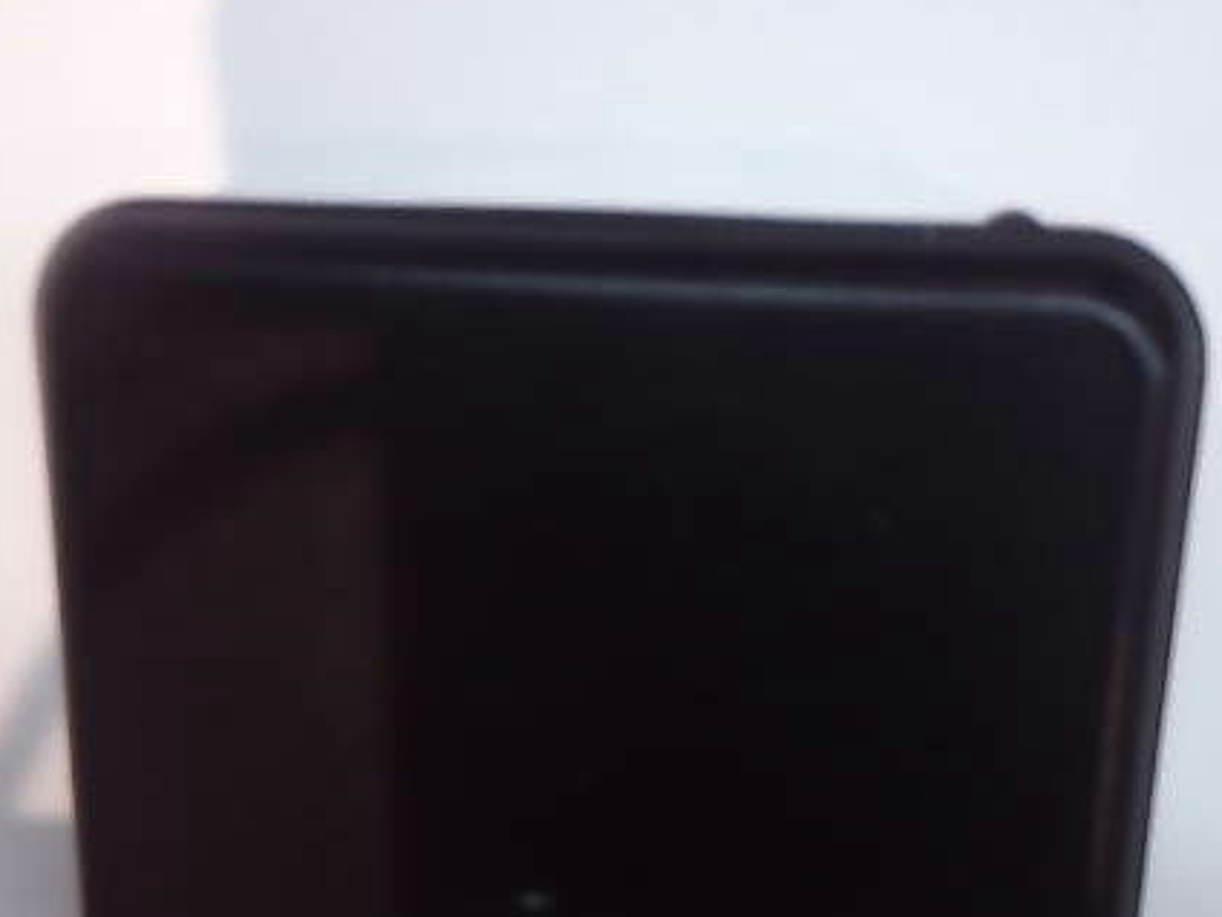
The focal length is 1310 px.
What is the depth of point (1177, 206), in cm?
8.6
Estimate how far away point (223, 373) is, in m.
0.080
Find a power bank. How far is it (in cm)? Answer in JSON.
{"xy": [609, 716], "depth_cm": 8.3}
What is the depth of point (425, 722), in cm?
8.3
